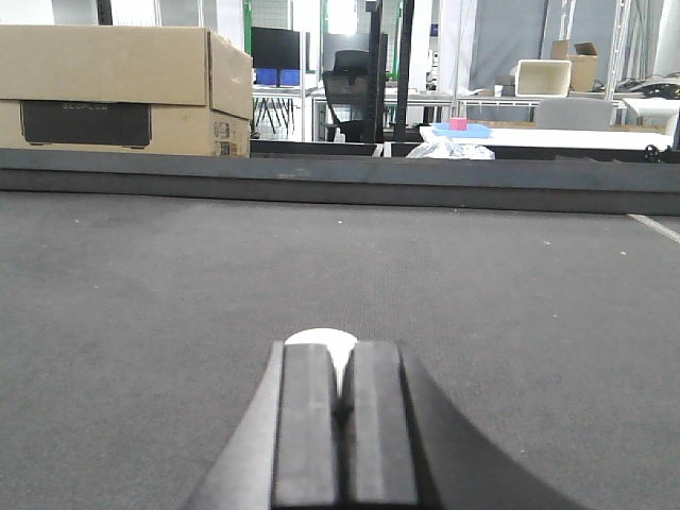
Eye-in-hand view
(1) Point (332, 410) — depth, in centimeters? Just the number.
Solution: 9.0
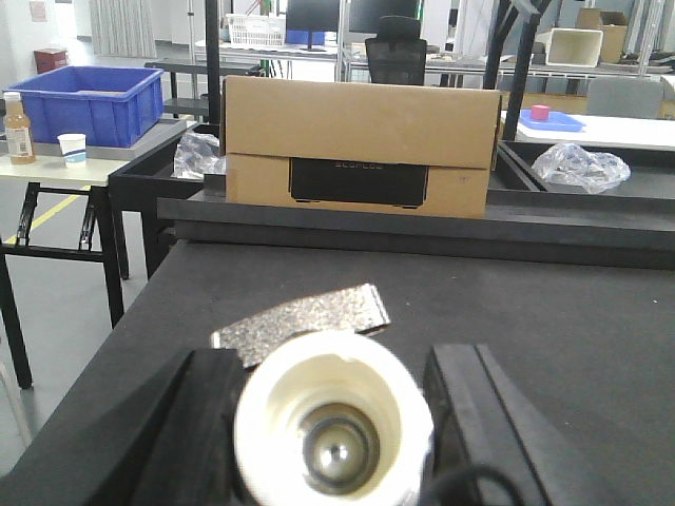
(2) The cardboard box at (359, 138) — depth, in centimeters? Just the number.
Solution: 87.6
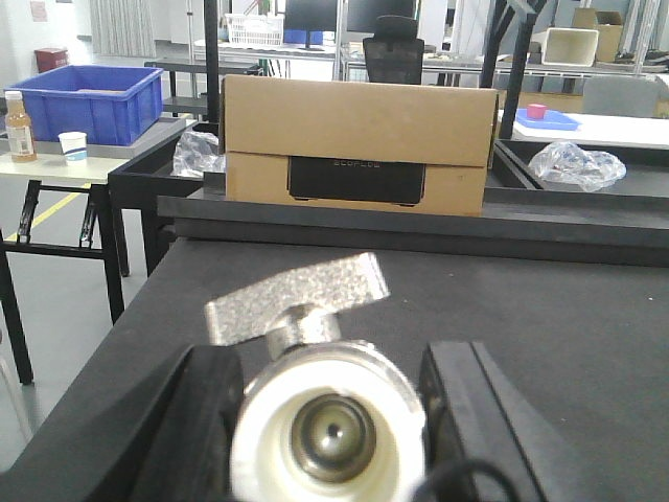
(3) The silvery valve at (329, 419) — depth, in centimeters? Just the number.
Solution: 10.0
